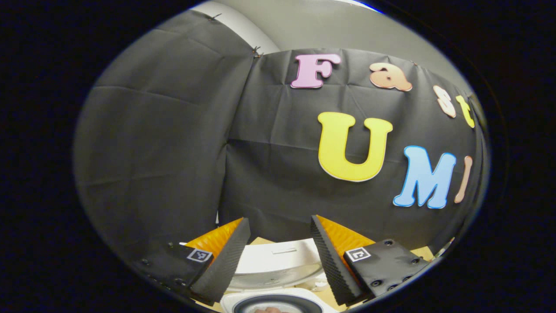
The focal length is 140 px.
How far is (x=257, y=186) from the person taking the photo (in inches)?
27.06

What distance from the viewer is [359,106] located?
1.723 feet

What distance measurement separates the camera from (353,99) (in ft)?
1.763

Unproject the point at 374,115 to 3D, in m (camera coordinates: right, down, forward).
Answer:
(0.430, -0.210, 0.490)

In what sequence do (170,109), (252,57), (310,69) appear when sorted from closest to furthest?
1. (170,109)
2. (310,69)
3. (252,57)

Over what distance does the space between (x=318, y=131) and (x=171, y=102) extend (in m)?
0.693

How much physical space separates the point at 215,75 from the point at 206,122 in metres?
0.318

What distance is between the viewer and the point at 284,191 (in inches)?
24.93

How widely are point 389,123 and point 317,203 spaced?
1.710 feet

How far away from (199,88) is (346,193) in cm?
89.4

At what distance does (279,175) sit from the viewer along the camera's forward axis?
0.647m

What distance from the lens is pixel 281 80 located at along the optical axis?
27.58 inches

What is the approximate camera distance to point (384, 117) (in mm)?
468

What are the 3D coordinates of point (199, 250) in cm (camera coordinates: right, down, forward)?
(-5.3, 7.2, 6.2)

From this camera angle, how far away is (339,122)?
0.552 m

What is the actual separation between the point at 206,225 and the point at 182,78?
0.926m

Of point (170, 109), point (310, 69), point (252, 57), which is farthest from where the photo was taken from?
point (252, 57)

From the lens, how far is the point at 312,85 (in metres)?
0.634

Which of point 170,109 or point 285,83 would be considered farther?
point 285,83

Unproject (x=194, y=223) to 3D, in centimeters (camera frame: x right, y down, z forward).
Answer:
(-47.1, 42.3, 59.5)

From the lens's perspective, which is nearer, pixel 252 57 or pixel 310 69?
pixel 310 69

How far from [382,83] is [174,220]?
52.18 inches

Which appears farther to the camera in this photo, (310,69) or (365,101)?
(310,69)
